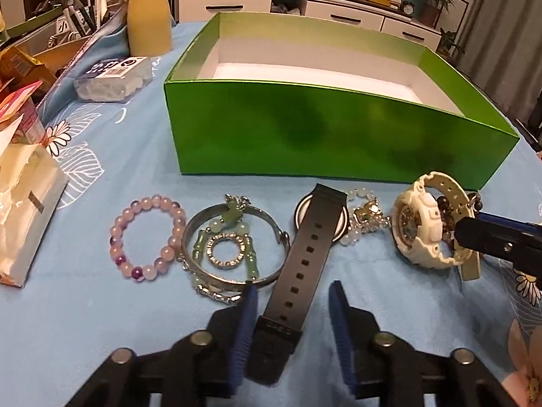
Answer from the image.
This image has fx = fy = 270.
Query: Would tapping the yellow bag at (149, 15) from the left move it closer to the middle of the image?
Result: yes
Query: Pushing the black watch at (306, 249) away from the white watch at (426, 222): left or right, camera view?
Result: left
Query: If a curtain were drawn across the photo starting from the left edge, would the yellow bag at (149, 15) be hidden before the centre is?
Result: yes
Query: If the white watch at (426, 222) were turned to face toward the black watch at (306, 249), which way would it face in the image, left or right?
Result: left
